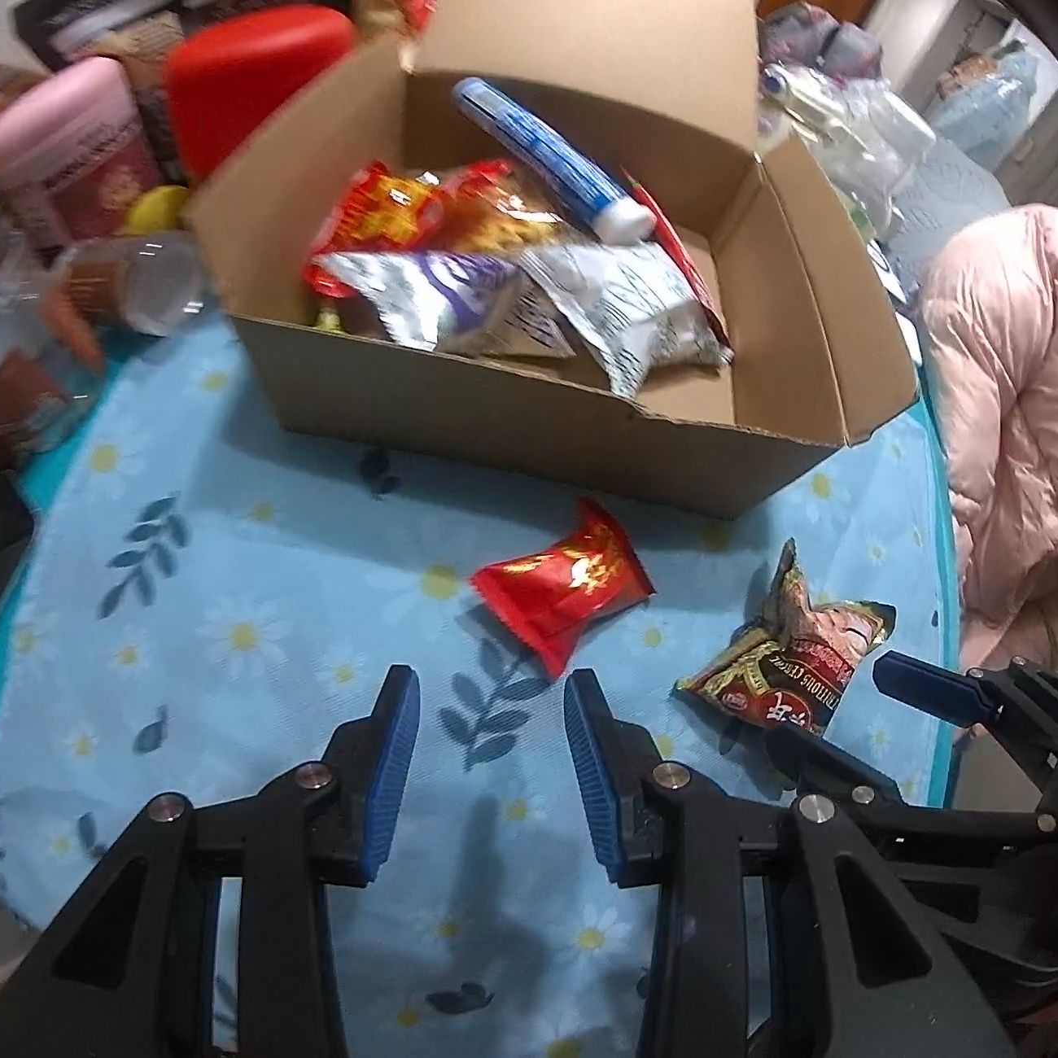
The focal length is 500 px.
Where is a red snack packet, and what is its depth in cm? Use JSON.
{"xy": [544, 596], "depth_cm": 18.6}
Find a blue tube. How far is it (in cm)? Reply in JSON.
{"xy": [621, 222], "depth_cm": 19.9}
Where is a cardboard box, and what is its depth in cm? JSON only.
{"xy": [838, 365], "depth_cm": 15.9}
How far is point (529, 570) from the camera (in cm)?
18.6
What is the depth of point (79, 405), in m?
0.20
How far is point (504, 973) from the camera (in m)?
0.16
